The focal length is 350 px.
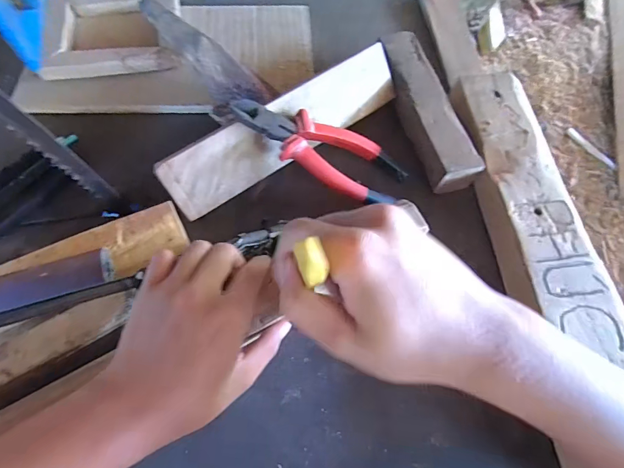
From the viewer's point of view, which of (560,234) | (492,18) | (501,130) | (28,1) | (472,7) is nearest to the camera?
(28,1)

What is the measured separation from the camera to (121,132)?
37.3 cm

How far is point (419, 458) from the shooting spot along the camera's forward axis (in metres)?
0.286

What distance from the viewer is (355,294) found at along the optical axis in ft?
0.553

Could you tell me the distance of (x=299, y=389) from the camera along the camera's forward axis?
0.294m

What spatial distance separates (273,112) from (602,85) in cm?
173.2

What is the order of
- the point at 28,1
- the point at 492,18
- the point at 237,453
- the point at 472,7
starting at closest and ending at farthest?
the point at 28,1 → the point at 237,453 → the point at 472,7 → the point at 492,18

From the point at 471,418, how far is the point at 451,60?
1.298 ft

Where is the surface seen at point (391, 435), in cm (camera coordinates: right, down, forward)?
(6.1, 16.0, 29.0)

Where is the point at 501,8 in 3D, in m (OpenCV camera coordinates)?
(0.768, -0.932, 1.557)

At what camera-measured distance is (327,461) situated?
0.276 m

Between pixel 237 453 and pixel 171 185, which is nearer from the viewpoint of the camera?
pixel 237 453

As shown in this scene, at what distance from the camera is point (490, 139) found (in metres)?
0.369

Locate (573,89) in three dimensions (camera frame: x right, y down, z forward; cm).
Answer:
(102.2, -57.3, 153.0)

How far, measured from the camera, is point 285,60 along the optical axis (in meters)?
0.427

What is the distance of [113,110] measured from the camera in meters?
0.373

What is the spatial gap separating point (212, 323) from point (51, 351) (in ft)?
0.437

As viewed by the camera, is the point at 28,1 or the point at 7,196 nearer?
the point at 28,1

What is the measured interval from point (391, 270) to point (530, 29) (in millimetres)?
1829

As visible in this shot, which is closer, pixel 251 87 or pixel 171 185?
pixel 171 185

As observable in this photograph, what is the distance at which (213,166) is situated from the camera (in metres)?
0.318

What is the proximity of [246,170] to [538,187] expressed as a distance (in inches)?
10.75

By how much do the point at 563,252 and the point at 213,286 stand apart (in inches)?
11.74
